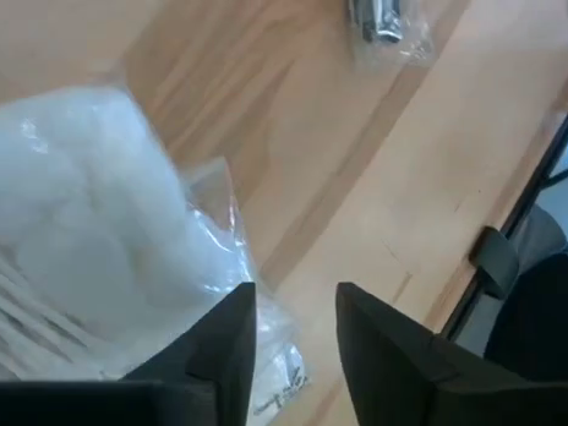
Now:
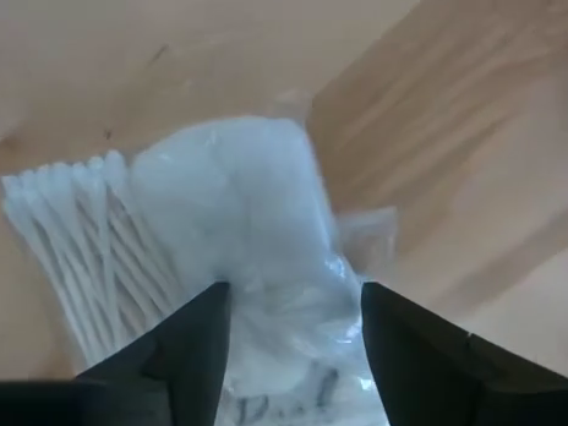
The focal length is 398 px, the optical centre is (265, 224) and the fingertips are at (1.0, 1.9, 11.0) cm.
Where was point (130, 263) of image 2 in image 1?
out of view
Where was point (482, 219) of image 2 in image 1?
[297, 158]
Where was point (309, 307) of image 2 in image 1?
[179, 264]
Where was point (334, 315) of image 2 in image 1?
[206, 267]
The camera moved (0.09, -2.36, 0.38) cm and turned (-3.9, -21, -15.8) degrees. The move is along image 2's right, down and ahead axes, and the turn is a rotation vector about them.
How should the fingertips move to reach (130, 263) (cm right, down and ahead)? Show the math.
Same point in image 1: out of view, so can't triangulate
Depth by eye: about 11.0 cm
Right of the camera = (x - centre x) * depth / focal length = (130 - 265) * 11.0 / 398 = -3.7 cm
Down from the camera = (y - centre y) * depth / focal length = (263 - 224) * 11.0 / 398 = 1.1 cm
From the fingertips = (right, down, depth) - fingertips = (-3.7, 1.1, 11.0) - (1.0, 1.9, 11.0) = (-4.7, -0.8, 0.0) cm
Between the fingers? maybe
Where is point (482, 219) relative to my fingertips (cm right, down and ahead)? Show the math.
Same point in image 1: (297, 158)
Lens distortion: small
Corrected for the turn = (297, 158) rotated by (3.9, 21, 15.8) degrees = (479, 155)
Parallax in y = 155 - 219 = -64 px
Pixels from centre = 155 - 224 = -69 px
Depth = (focal length * move down - pixels from centre * move ahead) / parallax = (398 * (-2.36) - (-69) * 0.38) / (-64) = (-939.28 - (-26.22)) / (-64) = -913.06 / (-64) = 14.3 cm
Right of the camera = (x - centre x) * depth / focal length = (482 - 265) * 14.3 / 398 = 7.8 cm
Down from the camera = (y - centre y) * depth / focal length = (219 - 224) * 14.3 / 398 = -0.2 cm
From the fingertips = (right, down, depth) - fingertips = (7.8, -0.2, 14.3) - (1.0, 1.9, 11.0) = (6.8, -2.1, 3.3) cm
Between the fingers? no
